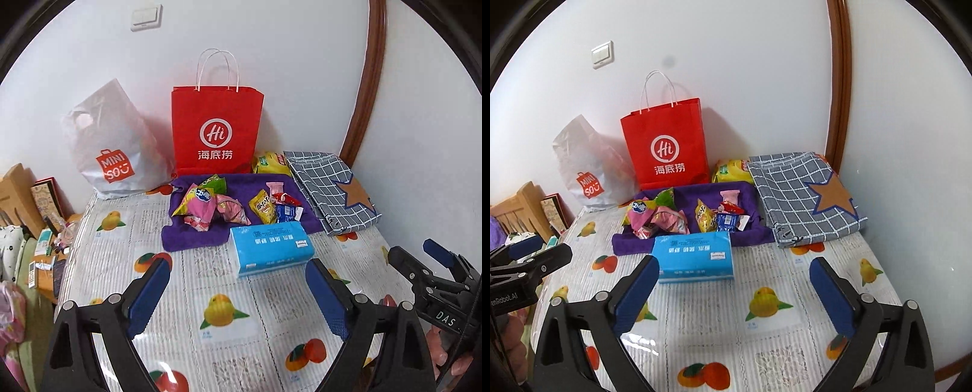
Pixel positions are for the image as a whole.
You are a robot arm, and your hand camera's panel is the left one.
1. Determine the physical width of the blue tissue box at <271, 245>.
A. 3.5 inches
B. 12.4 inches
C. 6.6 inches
A. 3.5 inches
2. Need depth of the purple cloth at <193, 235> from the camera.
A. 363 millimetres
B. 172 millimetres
A. 363 millimetres
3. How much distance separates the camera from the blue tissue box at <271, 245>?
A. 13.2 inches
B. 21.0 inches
A. 13.2 inches
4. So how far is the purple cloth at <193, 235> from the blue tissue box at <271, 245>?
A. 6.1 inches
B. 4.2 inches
A. 6.1 inches
